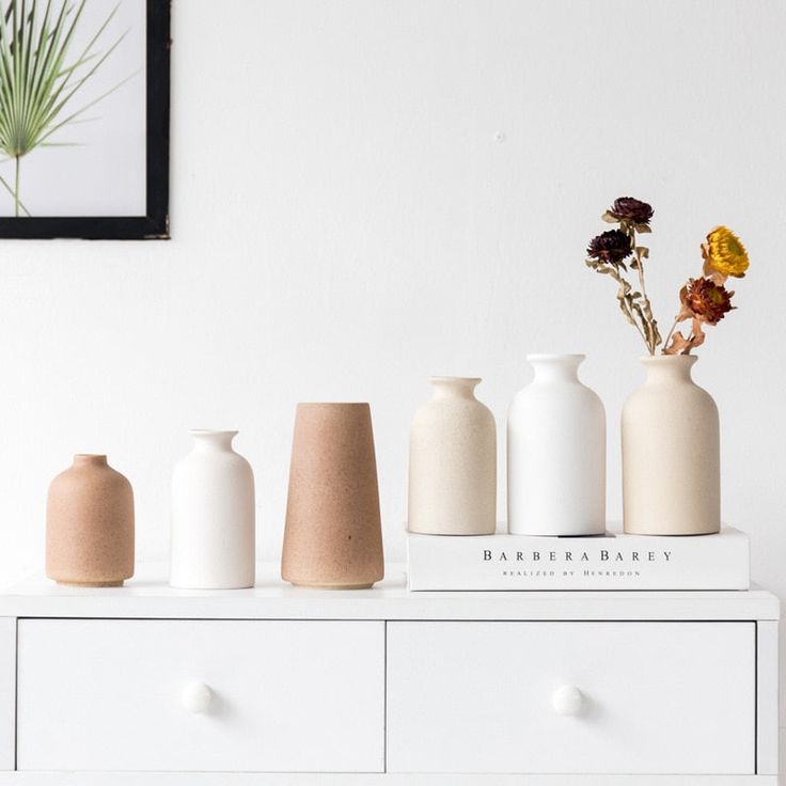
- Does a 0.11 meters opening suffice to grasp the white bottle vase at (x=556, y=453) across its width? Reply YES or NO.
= YES
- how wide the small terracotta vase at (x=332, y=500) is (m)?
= 0.07
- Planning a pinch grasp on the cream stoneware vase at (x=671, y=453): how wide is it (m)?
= 0.08
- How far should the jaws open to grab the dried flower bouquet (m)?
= 0.12
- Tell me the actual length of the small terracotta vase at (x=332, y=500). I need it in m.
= 0.15
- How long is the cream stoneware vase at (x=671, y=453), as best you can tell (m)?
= 0.14
